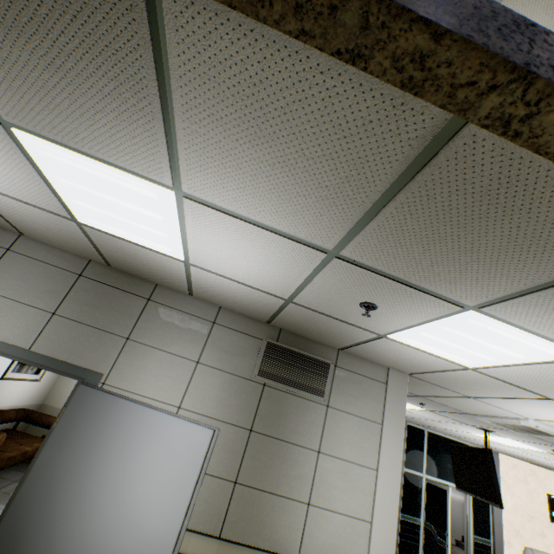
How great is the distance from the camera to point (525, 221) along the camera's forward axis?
3.69 feet

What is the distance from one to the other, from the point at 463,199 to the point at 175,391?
10.1 feet

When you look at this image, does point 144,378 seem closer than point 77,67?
No

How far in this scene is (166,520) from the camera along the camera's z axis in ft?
7.36

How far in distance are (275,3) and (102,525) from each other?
3.41m

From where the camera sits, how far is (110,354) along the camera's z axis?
2990 mm

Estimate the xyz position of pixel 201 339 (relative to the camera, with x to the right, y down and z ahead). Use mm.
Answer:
(-894, 741, 3270)

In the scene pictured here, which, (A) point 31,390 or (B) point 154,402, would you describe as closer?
(B) point 154,402

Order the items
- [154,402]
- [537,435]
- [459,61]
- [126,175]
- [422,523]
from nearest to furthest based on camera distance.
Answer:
1. [459,61]
2. [126,175]
3. [154,402]
4. [537,435]
5. [422,523]

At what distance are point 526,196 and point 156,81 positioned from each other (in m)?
1.46

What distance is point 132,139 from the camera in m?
1.36

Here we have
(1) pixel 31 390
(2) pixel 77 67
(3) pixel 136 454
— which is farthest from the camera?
(1) pixel 31 390

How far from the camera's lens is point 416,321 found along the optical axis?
2.22m

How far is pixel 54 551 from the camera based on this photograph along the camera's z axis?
2.18m

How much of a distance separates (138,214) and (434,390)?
4465mm

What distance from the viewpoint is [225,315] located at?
344 cm

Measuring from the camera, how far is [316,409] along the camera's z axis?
329 centimetres

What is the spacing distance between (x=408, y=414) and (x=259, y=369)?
18.8 feet

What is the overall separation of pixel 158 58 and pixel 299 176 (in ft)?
2.20

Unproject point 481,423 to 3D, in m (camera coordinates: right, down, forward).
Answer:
(3.93, 2.81, 5.31)

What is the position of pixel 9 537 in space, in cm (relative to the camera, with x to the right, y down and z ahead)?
(-214, 209, 222)

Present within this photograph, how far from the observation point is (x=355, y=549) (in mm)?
2867

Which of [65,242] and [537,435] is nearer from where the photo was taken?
[65,242]
